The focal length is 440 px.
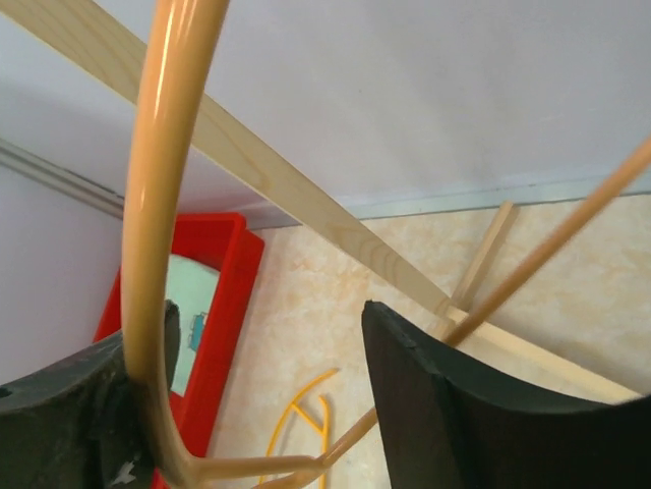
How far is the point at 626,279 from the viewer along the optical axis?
42.7cm

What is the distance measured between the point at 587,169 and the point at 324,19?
0.314m

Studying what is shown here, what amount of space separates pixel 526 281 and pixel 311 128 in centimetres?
28.1

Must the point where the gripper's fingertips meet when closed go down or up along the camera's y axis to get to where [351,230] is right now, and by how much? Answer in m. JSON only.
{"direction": "up", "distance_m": 0.031}

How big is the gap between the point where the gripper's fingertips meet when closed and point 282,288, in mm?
508

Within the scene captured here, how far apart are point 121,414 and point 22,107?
62.0cm

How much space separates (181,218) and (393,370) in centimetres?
67.0

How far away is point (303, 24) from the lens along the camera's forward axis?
0.363 metres

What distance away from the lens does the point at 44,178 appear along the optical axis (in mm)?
689

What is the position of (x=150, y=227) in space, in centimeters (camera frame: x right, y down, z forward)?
(-2.9, -0.3, 7.1)

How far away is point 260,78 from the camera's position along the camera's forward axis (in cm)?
43.4

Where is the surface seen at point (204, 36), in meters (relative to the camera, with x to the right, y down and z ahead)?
(-0.017, -0.029, 0.060)

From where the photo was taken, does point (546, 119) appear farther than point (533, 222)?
No

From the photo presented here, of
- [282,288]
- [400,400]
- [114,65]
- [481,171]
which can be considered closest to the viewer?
[400,400]

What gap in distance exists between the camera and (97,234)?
77.6 cm

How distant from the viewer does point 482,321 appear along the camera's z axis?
1.445 feet

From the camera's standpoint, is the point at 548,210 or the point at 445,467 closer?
the point at 445,467

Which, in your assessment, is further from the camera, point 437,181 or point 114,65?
point 437,181

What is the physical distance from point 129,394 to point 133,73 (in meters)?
0.139

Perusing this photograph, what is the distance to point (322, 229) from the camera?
0.289 m

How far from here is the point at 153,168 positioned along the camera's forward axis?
0.067m

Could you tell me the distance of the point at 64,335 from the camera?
0.720 m

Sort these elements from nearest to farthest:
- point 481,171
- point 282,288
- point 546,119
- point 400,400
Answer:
1. point 400,400
2. point 546,119
3. point 481,171
4. point 282,288

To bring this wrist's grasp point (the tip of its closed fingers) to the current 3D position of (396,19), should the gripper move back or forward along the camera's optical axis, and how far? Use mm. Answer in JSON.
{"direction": "forward", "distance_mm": 200}

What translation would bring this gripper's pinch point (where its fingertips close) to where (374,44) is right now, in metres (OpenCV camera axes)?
(0.058, -0.189, 0.227)

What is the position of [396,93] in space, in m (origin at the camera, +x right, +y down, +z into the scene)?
(0.066, -0.144, 0.426)

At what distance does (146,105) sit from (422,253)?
0.508m
